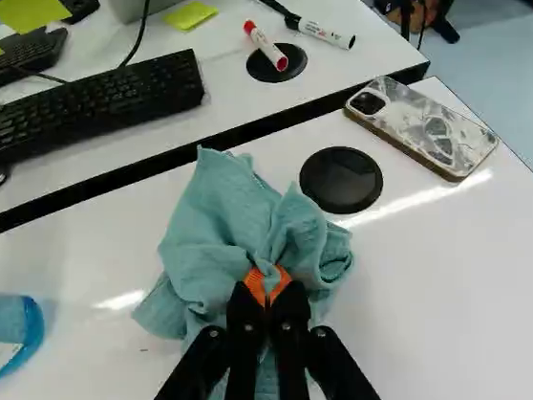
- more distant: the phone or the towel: phone
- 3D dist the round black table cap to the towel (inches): 6.1
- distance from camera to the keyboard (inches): 11.8
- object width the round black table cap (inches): 3.5
